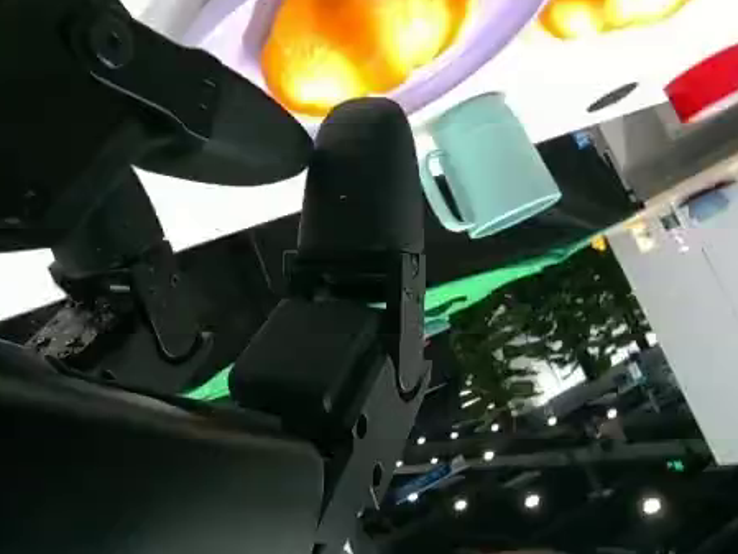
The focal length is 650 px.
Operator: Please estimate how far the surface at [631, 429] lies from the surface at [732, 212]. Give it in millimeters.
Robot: 1872
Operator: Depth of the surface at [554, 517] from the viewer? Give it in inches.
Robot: 154.2
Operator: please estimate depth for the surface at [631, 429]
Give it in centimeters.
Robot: 382.4
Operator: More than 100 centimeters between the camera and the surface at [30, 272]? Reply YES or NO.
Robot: NO.
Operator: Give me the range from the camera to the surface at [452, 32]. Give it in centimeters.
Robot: 27.0
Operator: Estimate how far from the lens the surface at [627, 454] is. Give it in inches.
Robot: 149.1
